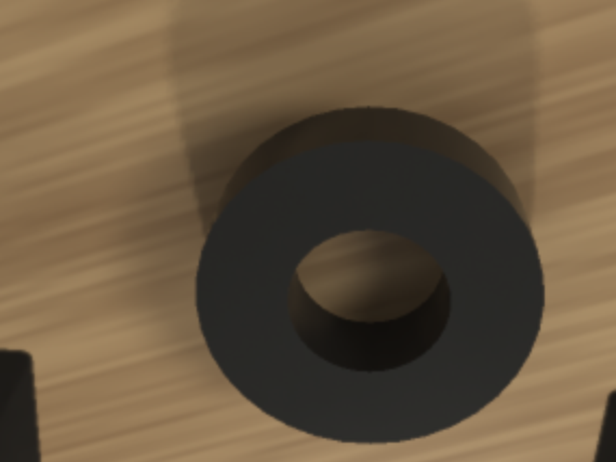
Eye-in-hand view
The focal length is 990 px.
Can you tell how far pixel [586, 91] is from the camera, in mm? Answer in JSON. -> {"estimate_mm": 192}
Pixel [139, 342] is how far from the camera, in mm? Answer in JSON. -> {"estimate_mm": 224}
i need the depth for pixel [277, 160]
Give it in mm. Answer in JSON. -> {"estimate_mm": 183}
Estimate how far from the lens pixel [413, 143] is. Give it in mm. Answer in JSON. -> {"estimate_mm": 180}
